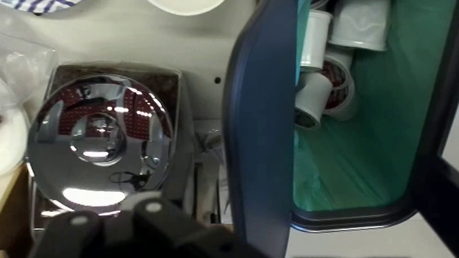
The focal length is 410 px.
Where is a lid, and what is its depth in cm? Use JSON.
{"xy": [100, 132], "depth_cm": 36.1}
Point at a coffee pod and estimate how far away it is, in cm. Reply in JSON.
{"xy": [314, 84], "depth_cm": 40.3}
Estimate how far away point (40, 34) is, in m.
0.463
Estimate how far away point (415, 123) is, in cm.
32.4
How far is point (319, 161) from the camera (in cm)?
40.9
